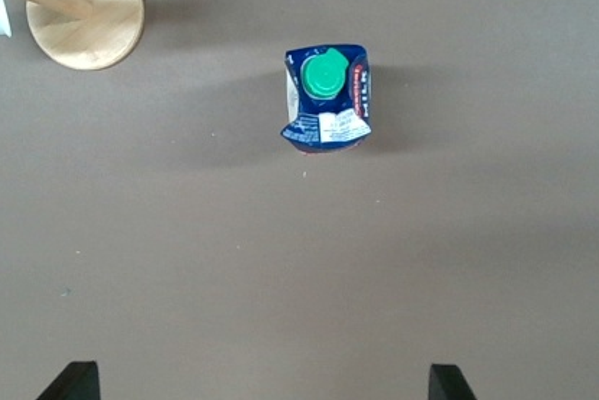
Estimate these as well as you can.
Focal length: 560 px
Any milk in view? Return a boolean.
True
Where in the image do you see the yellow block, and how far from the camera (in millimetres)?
No yellow block in view, so I can't say.
